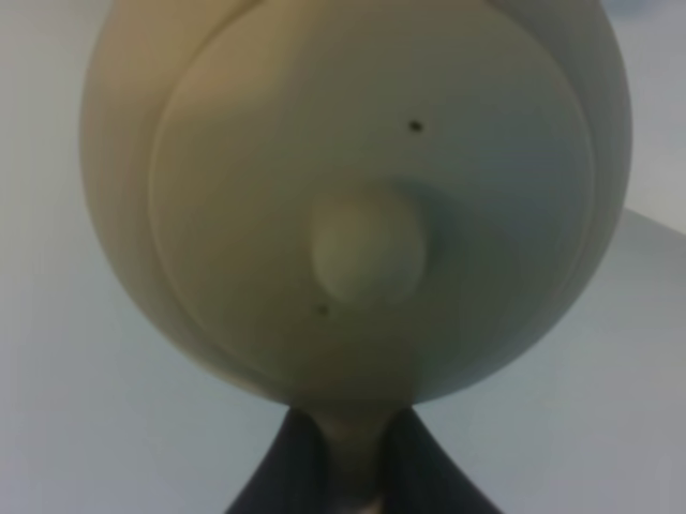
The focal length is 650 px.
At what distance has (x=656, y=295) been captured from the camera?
1.100 ft

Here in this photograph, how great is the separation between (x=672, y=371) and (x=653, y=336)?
0.075 ft

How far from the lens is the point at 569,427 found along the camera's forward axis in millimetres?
349

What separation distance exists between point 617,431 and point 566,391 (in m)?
0.037

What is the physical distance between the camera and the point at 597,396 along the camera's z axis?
347 millimetres

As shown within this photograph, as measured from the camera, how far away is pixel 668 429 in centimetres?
35.2

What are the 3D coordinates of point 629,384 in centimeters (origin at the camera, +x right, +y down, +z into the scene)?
(15.1, 6.8, 34.5)

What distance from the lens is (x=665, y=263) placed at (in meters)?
0.332

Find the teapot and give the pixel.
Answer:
(354, 193)

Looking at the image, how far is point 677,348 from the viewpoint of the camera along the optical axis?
1.125ft

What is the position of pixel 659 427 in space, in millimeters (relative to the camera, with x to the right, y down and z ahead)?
(170, 92, 352)

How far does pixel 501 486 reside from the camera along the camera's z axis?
35.4 centimetres

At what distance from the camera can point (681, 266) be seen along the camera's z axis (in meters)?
0.332
